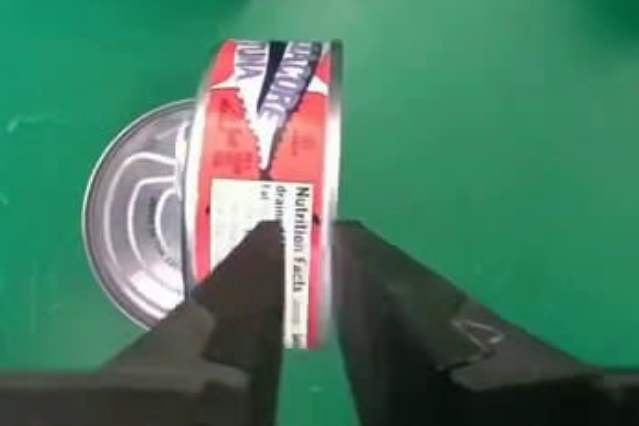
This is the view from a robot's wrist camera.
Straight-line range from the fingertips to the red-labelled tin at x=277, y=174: 2.1 centimeters.
